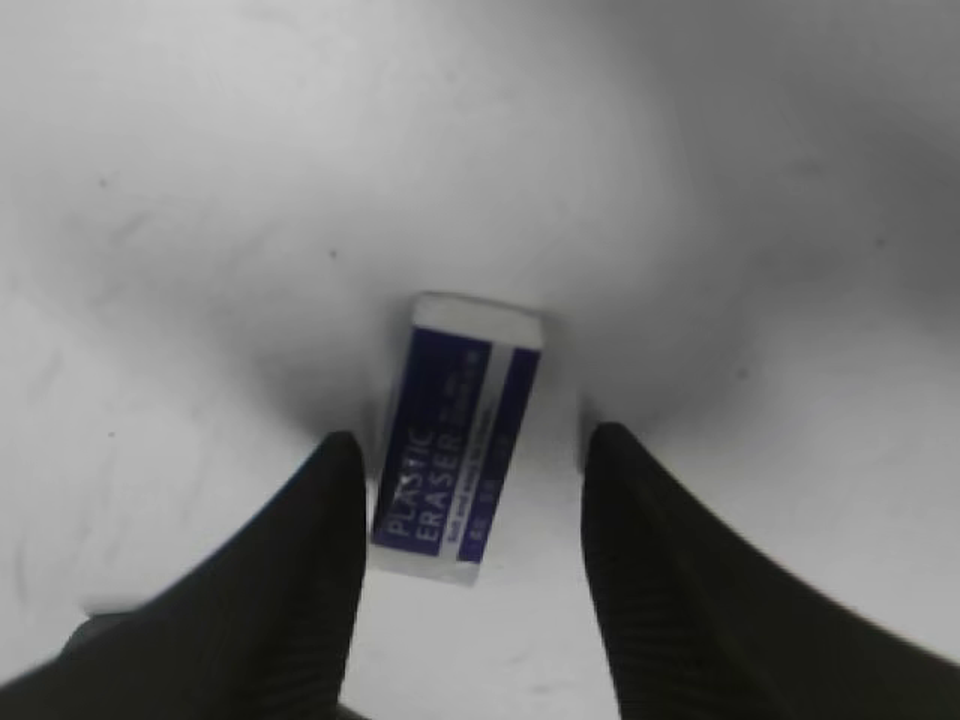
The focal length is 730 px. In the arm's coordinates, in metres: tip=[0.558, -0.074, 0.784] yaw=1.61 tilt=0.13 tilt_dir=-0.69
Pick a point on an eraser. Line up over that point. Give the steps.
Eraser: pixel (458, 456)
Going straight down, the gripper lands at: (476, 487)
Offset right in the image ≈ -0.003 m
Offset up in the image ≈ 0.010 m
Image right, in the arm's axes = (cos(yaw), sin(yaw)) = (cos(1.61), sin(1.61)) = (-0.039, 0.999)
Image up, in the arm's axes = (-sin(yaw), cos(yaw)) = (-0.999, -0.039)
Move = offset right · image right + offset up · image up = -0.003 · (-0.039, 0.999) + 0.010 · (-0.999, -0.039) = (-0.010, -0.003) m
Goal = tip + move = (0.558, -0.074) + (-0.010, -0.003) = (0.548, -0.077) m
Distance to move = √((-0.010)² + (-0.003)²) = 0.010 m
Lined up already (within 0.02 m)? 0.010 < 0.02, so yes
